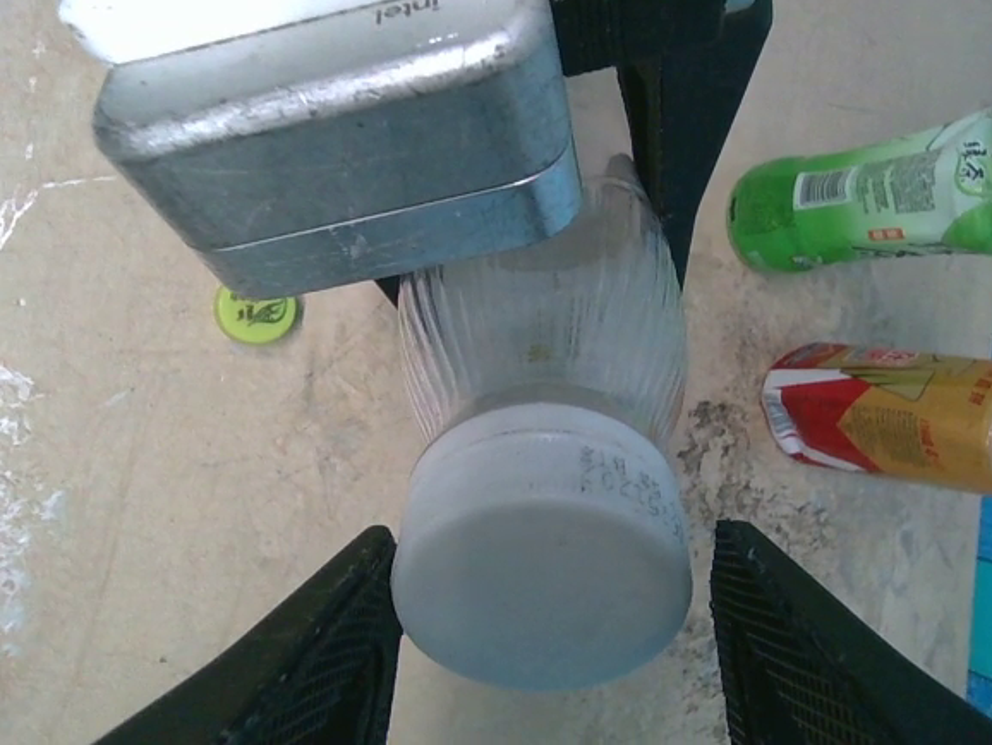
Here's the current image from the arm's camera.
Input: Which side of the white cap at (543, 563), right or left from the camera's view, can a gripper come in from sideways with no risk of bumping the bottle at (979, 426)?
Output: Left
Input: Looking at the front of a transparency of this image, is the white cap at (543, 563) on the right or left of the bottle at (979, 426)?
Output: Left
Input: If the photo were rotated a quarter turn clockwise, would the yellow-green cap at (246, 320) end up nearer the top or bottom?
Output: Top
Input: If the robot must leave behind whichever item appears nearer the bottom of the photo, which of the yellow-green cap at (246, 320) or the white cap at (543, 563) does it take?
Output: The yellow-green cap
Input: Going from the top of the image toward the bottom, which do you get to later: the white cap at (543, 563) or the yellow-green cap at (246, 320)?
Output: The white cap
